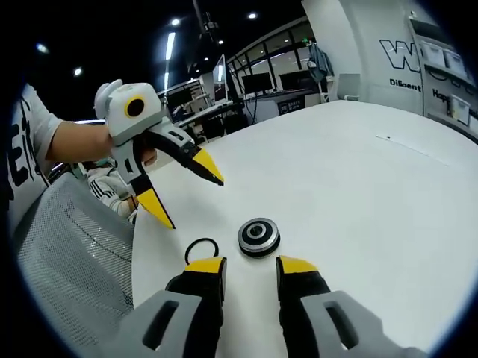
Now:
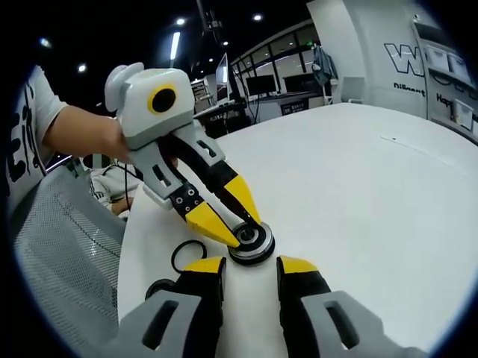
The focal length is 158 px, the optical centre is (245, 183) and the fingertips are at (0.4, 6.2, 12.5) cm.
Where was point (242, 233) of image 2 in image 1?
[251, 228]
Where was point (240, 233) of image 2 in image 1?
[250, 228]
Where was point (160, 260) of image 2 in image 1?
[174, 258]
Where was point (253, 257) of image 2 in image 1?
[261, 250]
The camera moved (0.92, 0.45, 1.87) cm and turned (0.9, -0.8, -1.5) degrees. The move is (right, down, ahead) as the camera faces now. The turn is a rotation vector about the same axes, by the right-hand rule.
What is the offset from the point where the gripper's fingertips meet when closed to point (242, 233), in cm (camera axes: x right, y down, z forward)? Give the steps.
Match in image 1: (251, 228)
Lens distortion: small
Without the rotation = (251, 228) rotated by (-0.9, 0.8, 1.5) degrees = (252, 231)
Parallax in x = 252 - 242 = 10 px
Pixels from centre = 252 - 245 = 7 px
Depth = (focal length * move right - pixels from centre * move ahead) / parallax = (158 * 0.92 - 7 * 1.87) / 10 = (145.36 - 13.09) / 10 = 132.27 / 10 = 13.2 cm
Right of the camera = (x - centre x) * depth / focal length = (242 - 245) * 13.2 / 158 = -0.3 cm
Down from the camera = (y - centre y) * depth / focal length = (233 - 183) * 13.2 / 158 = 4.2 cm
Offset = (right, down, depth) - fingertips = (-0.3, 4.2, 13.2) - (0.4, 6.2, 12.5) = (-0.7, -2.0, 0.7) cm
Is that point where the fingertips would close? no
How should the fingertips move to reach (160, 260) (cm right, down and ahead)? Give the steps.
Match in image 1: (174, 258)
Lens distortion: too large to triangulate
Depth by eye ≈ 14.6 cm
Right of the camera ≈ -9.7 cm
Down from the camera ≈ 8.9 cm
Offset = (right, down, depth) - fingertips = (-9.7, 8.9, 14.6) - (0.4, 6.2, 12.5) = (-10.1, 2.7, 2.1) cm
Is that point where the fingertips would close? no
